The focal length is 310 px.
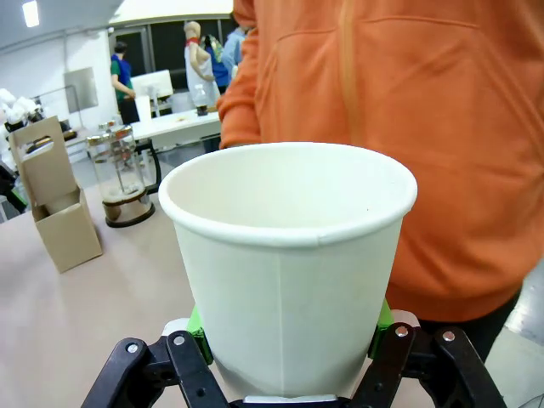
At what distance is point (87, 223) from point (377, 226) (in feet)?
1.48

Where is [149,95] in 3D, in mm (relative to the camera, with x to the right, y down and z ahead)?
(-1909, -1806, 4322)

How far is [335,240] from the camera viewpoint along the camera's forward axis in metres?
0.07

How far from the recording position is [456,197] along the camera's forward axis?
0.718 feet

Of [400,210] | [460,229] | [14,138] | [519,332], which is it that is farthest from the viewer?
[519,332]

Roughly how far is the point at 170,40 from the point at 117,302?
6.75 meters

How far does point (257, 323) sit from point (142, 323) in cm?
27.4

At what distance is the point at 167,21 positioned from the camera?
5.35 metres

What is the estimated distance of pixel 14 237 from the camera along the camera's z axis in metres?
0.52

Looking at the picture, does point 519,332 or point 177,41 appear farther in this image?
point 177,41

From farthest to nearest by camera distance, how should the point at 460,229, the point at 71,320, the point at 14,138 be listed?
the point at 14,138
the point at 71,320
the point at 460,229

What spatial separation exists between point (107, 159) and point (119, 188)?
2.26 inches

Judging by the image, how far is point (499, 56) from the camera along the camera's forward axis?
0.552ft

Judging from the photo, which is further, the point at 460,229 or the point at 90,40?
the point at 90,40

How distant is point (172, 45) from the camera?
567.8 centimetres

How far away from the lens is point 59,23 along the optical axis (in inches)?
139.05

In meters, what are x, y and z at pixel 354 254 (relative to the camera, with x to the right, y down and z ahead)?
(0.019, 0.010, 0.071)

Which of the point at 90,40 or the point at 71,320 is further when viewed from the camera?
the point at 90,40

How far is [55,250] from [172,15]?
21.873 ft

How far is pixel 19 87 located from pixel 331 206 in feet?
21.09

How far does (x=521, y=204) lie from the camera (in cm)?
19.9

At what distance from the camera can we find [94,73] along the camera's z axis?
4.89m

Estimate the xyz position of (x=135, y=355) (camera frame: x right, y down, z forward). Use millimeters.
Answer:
(-46, 48, 90)
